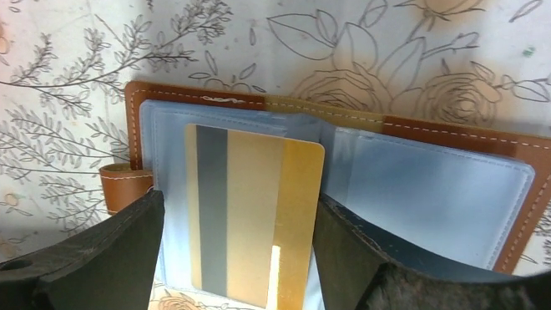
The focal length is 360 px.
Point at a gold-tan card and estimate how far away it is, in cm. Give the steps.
Pixel: (255, 172)
Edge pixels: (189, 212), (312, 230)
Span in the image = sqrt((312 - 189)**2 + (230 - 212)**2) = 124 px
True span ~ 5.1 cm
Depth = focal length * true span / span in the image = 360 * 5.1 / 124 = 14.8 cm
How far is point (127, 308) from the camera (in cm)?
10.3
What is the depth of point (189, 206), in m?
0.151
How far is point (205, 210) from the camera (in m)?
0.149
